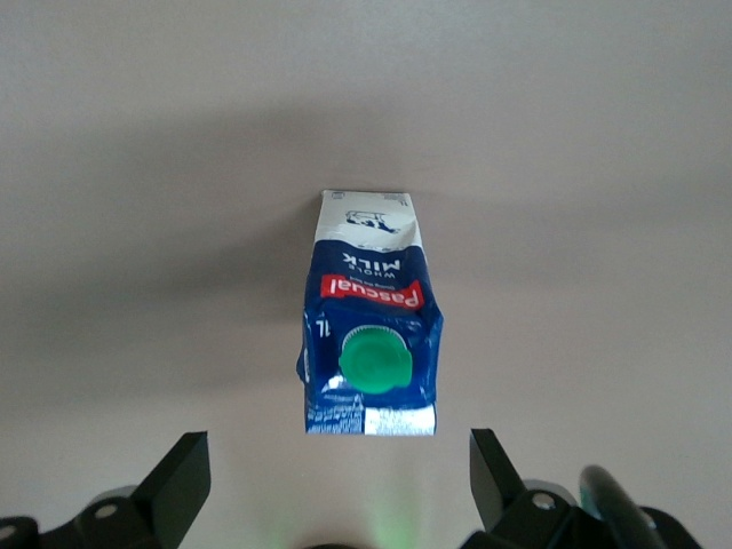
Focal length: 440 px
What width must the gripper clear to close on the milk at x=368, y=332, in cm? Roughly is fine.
7 centimetres.

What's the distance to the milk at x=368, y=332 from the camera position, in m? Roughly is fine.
0.22 metres.

